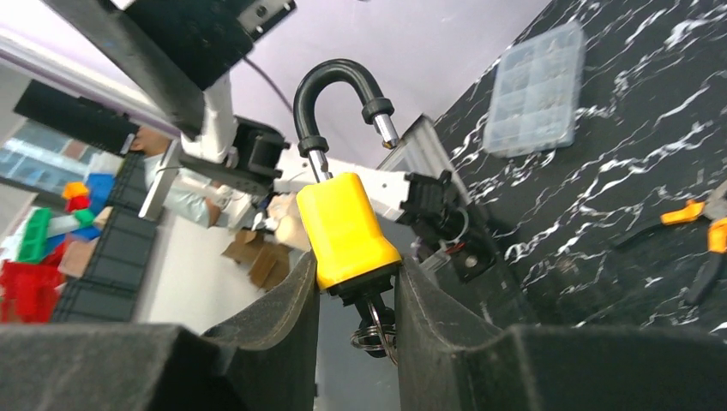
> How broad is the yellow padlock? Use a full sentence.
The width of the yellow padlock is 0.022 m.
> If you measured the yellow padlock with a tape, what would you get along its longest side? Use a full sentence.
The true length of the yellow padlock, not its pixel size, is 0.034 m.
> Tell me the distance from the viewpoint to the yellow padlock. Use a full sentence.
The estimated depth of the yellow padlock from the camera is 0.115 m.
